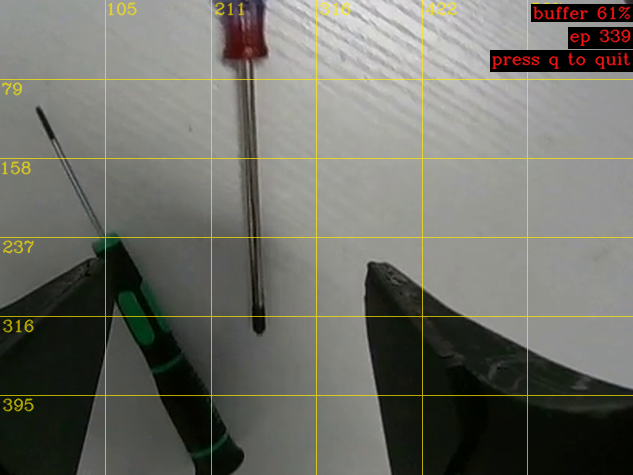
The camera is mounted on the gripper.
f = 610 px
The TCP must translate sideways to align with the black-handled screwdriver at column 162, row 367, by 0.029 metres left.
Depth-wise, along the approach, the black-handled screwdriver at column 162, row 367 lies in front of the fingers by 0.009 metres.
